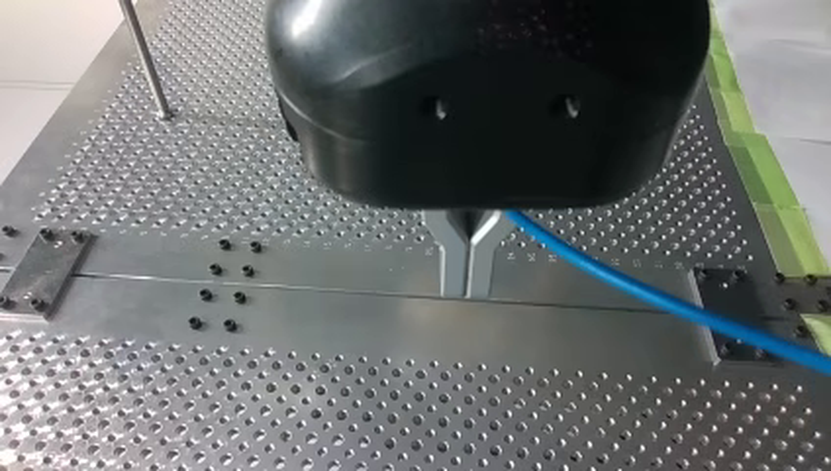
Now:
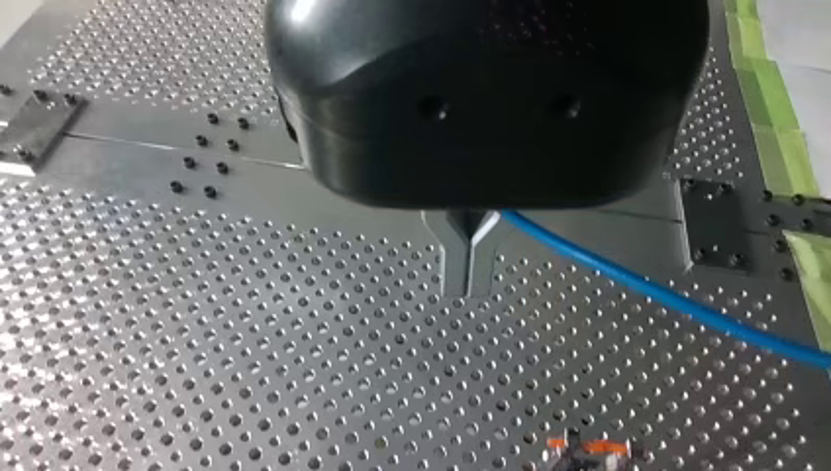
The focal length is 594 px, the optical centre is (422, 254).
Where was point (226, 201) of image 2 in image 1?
[247, 333]
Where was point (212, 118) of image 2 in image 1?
[224, 244]
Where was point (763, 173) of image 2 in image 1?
[772, 255]
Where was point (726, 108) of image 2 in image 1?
[725, 189]
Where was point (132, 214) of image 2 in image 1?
[152, 358]
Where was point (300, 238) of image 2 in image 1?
[326, 367]
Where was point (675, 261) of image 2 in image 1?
[702, 359]
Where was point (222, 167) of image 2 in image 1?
[240, 297]
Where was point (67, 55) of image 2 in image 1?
[70, 188]
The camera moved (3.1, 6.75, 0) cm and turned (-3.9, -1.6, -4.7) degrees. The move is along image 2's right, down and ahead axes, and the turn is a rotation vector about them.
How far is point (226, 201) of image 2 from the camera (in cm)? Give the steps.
Same point in image 1: (247, 333)
Lens distortion: small
Without the rotation = (247, 333) rotated by (3.9, 1.6, 4.7) degrees = (262, 278)
Shift in y = 278 - 201 = 77 px
Pixels from centre = 278 - 254 = 24 px
Depth = (focal length * move down - pixels from centre * move ahead) / shift = (594 * 6.75 - 24 * 0) / 77 = (4009.5 - 0) / 77 = 4009.5 / 77 = 52.1 cm
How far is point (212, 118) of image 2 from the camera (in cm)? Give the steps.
Same point in image 1: (224, 244)
Lens distortion: small
Without the rotation = (224, 244) rotated by (3.9, 1.6, 4.7) degrees = (245, 188)
Shift in y = 188 - 118 = 70 px
Pixels from centre = 188 - 254 = -66 px
Depth = (focal length * move down - pixels from centre * move ahead) / shift = (594 * 6.75 - (-66) * 0) / 70 = (4009.5 - 0) / 70 = 4009.5 / 70 = 57.3 cm
